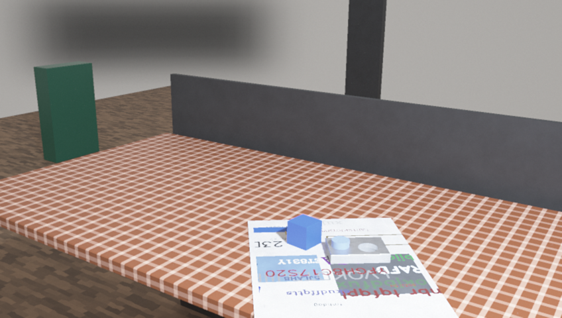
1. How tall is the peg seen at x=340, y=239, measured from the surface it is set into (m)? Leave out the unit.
0.013
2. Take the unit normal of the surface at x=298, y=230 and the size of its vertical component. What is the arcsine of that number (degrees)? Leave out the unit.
0
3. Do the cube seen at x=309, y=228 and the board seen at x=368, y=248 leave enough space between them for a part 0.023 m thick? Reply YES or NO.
NO
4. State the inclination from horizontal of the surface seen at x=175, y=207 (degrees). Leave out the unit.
0
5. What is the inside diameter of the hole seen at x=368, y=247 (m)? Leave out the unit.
0.038
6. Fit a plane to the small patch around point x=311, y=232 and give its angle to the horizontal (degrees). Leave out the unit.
90
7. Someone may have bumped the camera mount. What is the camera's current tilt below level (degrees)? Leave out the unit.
17
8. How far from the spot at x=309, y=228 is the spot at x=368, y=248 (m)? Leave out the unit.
0.121
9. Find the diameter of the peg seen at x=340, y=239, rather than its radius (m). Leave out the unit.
0.034
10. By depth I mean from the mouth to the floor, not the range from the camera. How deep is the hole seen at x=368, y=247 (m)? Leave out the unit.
0.009
